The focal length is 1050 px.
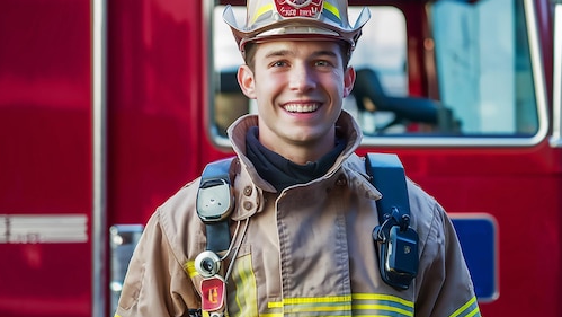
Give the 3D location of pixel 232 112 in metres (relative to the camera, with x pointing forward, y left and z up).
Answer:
(3.56, 0.16, 0.16)

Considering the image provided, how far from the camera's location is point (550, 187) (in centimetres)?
358

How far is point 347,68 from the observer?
2146 millimetres

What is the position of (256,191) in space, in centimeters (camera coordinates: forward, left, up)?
(202, 5, -6)

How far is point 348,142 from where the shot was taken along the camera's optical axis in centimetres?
212

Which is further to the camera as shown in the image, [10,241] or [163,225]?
[10,241]

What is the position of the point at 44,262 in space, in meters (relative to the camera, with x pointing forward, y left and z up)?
(3.46, 0.77, -0.34)

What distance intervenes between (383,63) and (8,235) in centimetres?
144

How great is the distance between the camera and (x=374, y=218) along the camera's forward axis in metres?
2.04

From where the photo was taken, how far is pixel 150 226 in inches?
81.9

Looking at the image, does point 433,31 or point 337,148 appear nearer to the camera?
point 337,148

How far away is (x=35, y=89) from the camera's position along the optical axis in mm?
3481

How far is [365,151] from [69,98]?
3.30 feet

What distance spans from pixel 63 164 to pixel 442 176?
1.26 metres

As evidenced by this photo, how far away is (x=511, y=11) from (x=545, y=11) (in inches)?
4.6

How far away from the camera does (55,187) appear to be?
11.3 ft

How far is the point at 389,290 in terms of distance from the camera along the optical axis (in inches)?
78.1

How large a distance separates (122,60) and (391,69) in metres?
0.98

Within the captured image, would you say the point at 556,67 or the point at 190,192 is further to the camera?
the point at 556,67

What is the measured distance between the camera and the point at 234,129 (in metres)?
2.13

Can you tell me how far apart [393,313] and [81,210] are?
1.71 meters
